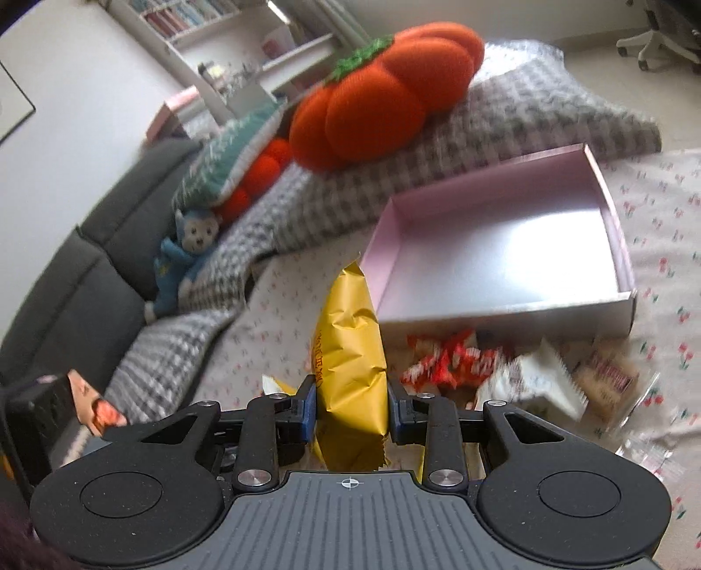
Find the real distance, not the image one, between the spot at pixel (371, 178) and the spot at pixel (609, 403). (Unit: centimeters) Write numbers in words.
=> forty-one centimetres
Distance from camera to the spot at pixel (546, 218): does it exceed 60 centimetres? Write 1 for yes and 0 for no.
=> 0
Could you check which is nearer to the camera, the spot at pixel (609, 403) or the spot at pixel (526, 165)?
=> the spot at pixel (609, 403)
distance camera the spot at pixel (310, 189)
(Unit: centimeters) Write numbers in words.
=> fifty-four centimetres
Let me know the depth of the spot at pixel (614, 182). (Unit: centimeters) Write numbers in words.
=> twenty-four centimetres
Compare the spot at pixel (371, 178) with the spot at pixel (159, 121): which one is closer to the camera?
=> the spot at pixel (371, 178)
